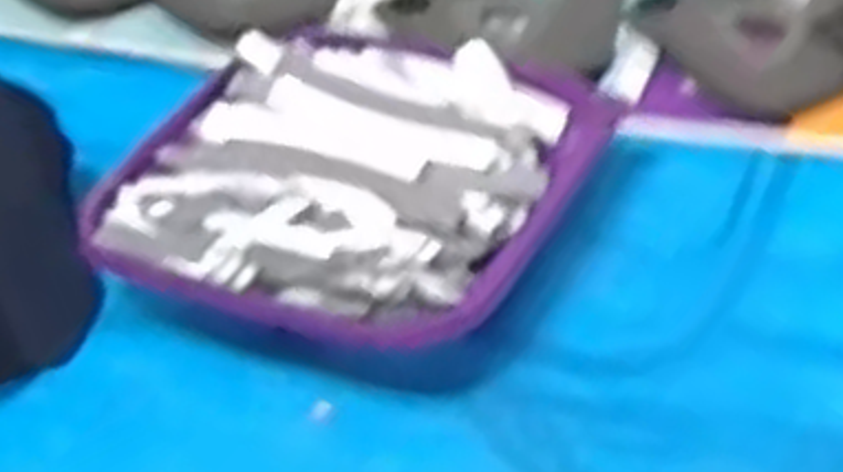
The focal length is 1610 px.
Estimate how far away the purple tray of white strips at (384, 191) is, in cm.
67.2
